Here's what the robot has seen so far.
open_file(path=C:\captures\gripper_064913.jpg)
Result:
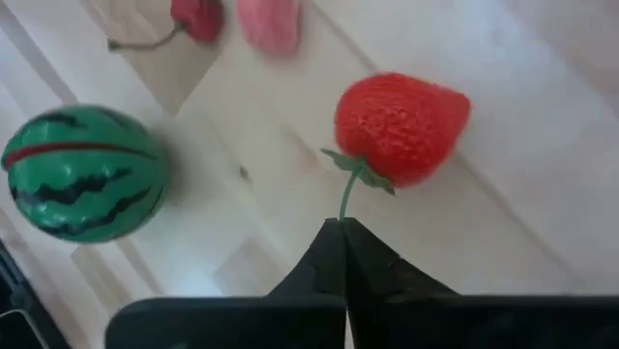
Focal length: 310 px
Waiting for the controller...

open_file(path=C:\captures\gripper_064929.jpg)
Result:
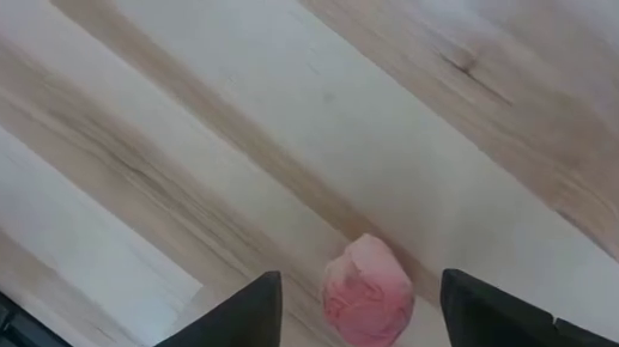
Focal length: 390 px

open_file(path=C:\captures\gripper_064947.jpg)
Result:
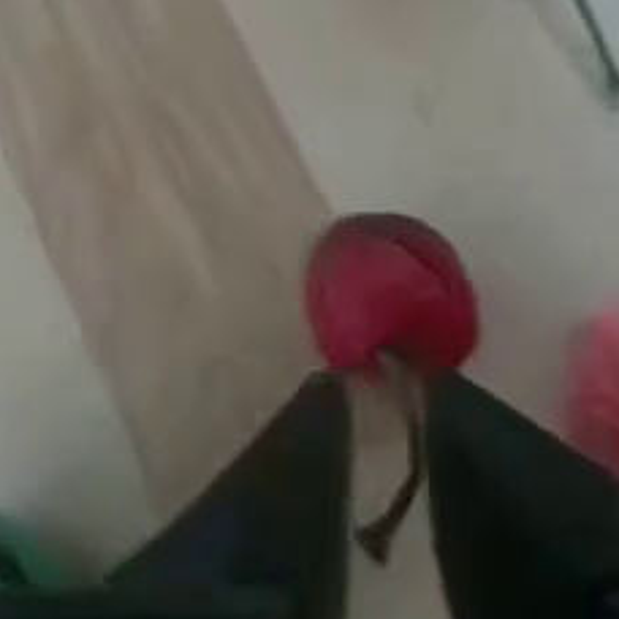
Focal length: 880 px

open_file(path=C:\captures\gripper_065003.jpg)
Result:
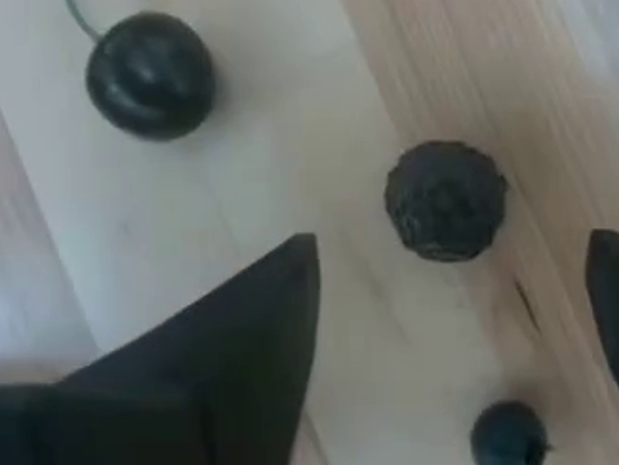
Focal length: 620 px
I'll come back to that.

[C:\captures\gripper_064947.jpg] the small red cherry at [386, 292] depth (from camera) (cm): 11
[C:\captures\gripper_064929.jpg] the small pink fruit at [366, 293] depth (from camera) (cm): 10
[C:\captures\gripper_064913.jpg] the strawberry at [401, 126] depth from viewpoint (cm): 9
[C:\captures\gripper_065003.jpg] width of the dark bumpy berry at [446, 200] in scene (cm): 2
